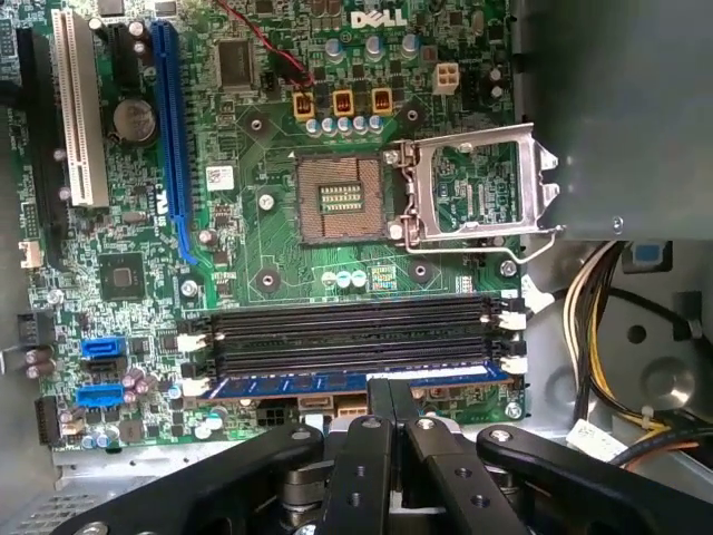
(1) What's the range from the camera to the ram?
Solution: 19.5 cm.
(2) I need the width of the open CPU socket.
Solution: 4.0 cm.
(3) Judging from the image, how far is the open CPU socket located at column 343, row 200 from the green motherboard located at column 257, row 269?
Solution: 5.4 cm.
